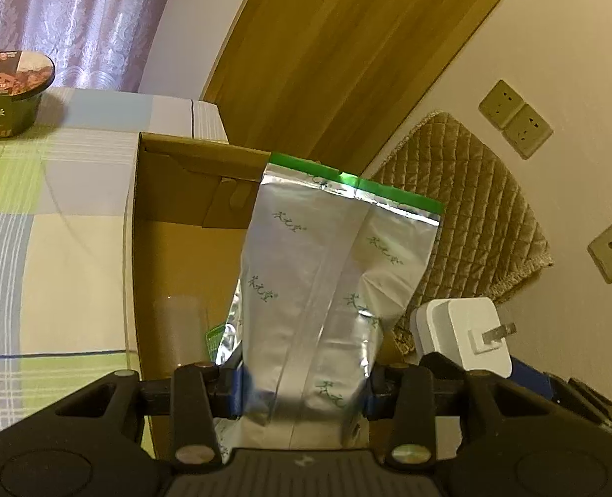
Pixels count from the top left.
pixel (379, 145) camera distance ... 36.9 in
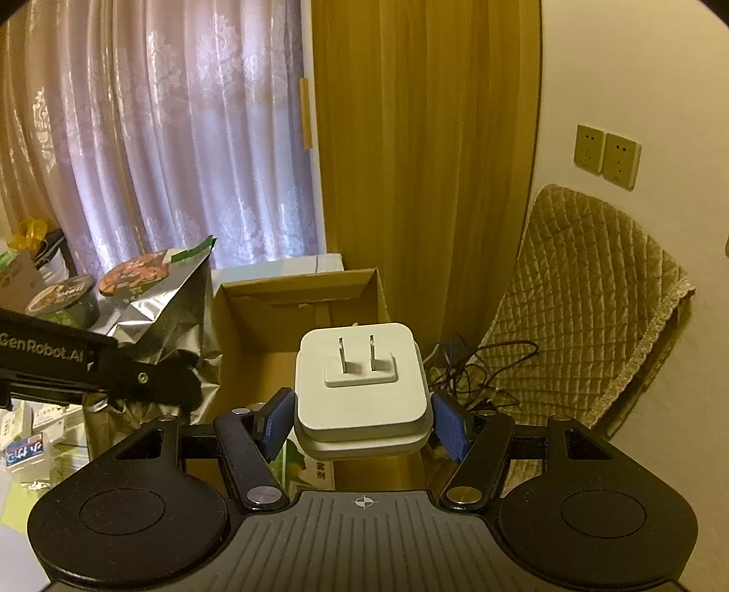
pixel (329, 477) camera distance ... 12.0 in
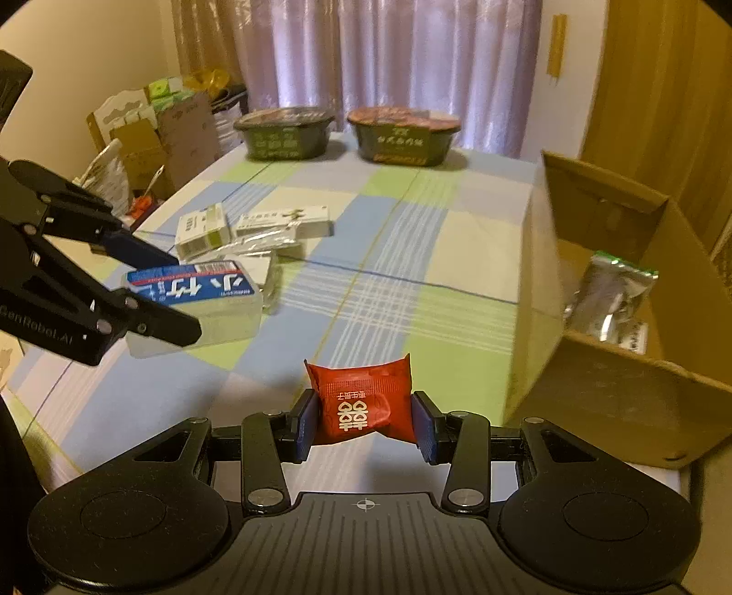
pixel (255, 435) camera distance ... 3.3 in
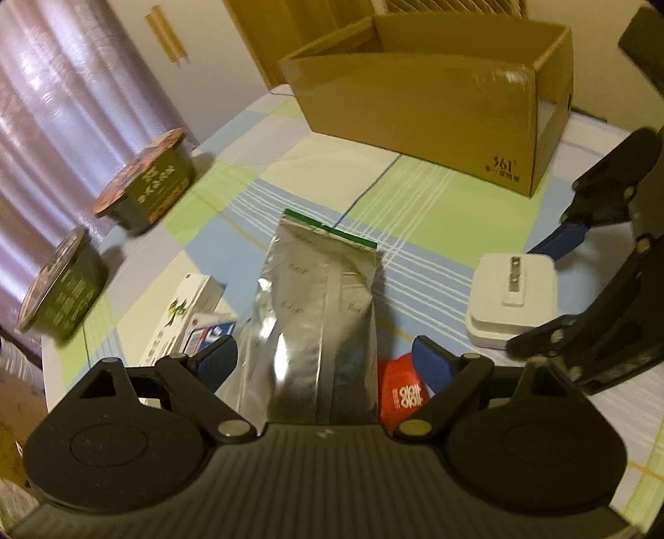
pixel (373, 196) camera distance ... 12.4 in
